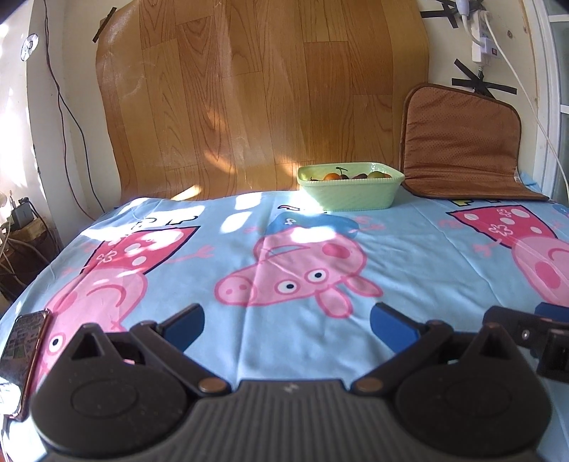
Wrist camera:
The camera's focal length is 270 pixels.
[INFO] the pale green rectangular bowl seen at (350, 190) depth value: 15 inches
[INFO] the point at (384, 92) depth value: 18 inches
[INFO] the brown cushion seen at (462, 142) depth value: 20 inches
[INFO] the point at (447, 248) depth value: 11 inches
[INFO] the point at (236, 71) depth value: 18 inches
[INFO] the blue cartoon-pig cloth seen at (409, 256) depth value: 11 inches
